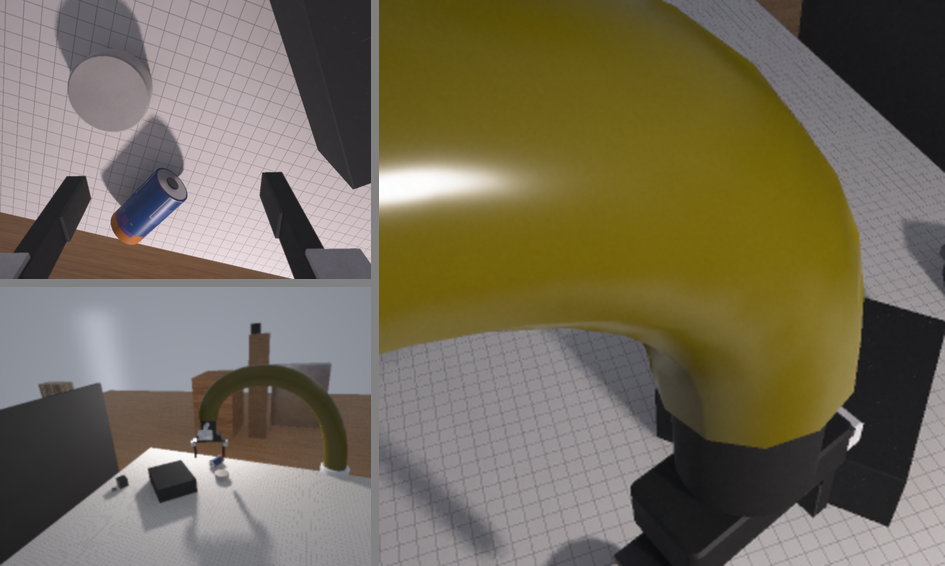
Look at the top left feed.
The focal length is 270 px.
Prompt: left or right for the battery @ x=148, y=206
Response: Left

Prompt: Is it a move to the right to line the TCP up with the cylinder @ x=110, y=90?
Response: Nope

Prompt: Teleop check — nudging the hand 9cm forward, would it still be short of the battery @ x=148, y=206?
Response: Nope

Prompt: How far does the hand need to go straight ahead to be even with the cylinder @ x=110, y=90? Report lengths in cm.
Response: 4.8cm

